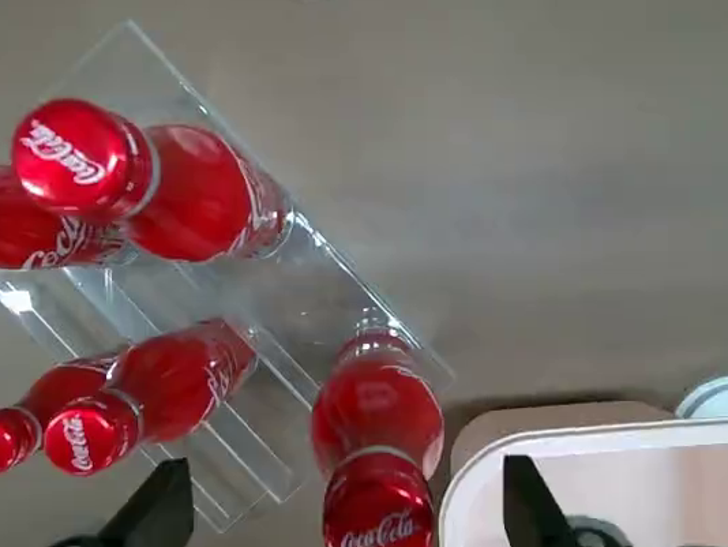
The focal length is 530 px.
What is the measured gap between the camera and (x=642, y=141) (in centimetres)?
44.4

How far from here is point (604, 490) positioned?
1.486 feet

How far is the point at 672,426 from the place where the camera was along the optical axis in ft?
1.028

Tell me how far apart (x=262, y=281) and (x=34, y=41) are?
282 millimetres

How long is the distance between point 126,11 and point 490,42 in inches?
12.29

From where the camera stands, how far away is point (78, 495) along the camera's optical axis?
47.2cm

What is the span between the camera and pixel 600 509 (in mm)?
454

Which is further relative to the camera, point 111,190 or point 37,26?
point 37,26

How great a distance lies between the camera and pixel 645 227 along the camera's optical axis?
17.61 inches

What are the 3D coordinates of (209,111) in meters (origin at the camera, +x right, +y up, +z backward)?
(-0.132, 0.139, -0.454)

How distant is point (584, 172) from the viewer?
447 millimetres

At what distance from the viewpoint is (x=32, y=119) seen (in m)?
0.127

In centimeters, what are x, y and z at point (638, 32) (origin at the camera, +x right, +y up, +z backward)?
(23.5, 20.6, -44.1)

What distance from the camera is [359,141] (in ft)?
1.484

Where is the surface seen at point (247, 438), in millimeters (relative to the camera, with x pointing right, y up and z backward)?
(-102, -145, -465)

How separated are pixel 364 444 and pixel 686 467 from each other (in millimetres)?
404

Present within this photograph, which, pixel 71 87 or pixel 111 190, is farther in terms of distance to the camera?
pixel 71 87

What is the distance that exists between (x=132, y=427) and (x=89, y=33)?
1.292 ft

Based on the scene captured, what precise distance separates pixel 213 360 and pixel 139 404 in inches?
2.80

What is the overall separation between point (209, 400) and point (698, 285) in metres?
0.414
